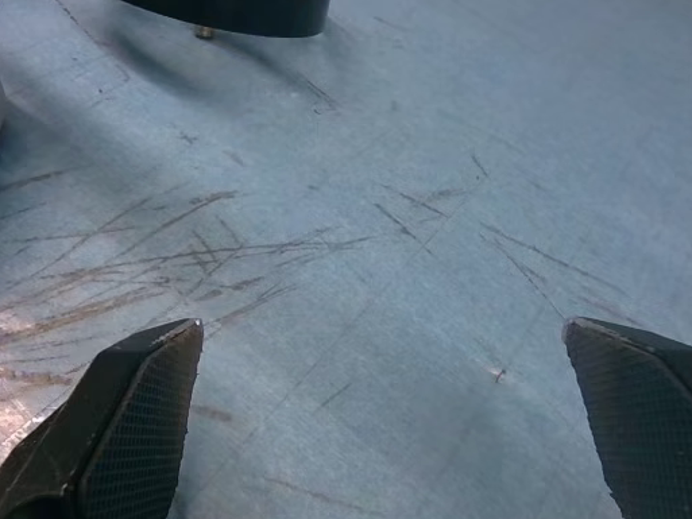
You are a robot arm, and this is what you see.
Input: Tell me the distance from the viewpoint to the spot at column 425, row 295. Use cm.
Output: 14.5 cm
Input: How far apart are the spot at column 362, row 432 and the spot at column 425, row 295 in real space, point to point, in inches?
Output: 1.7 in
